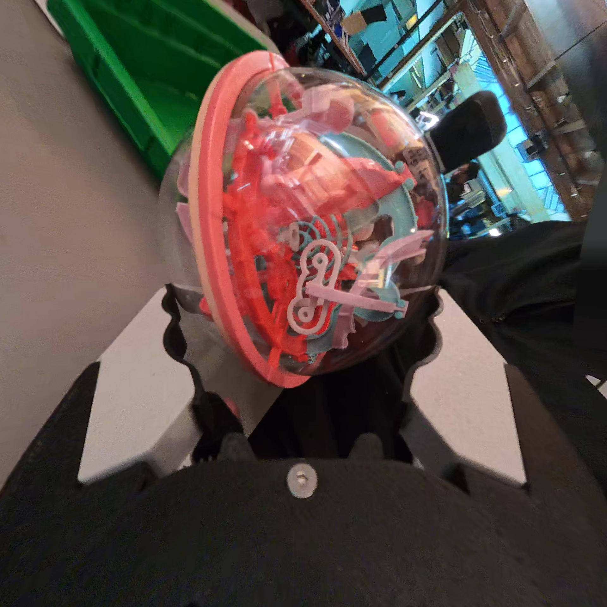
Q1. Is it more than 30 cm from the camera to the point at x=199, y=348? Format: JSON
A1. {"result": false}

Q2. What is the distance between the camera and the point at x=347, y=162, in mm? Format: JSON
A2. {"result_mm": 105}

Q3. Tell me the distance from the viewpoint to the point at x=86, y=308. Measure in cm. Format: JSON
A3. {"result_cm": 17.4}

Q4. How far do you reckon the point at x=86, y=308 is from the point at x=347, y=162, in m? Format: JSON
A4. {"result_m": 0.191}

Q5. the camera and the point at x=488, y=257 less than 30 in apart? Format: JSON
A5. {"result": true}

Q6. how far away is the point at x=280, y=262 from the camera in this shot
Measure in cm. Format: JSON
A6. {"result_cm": 10.0}

